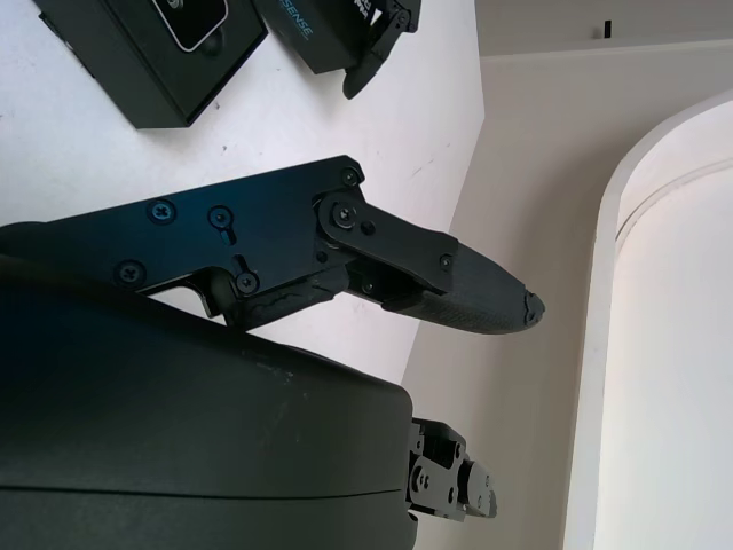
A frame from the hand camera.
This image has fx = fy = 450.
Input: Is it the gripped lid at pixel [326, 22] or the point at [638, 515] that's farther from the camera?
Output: point at [638, 515]
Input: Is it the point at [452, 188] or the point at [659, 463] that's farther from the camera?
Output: point at [452, 188]
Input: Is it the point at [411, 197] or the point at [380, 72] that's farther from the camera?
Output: point at [411, 197]
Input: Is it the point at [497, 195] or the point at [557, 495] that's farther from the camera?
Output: point at [497, 195]
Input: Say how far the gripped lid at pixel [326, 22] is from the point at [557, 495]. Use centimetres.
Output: 69.3
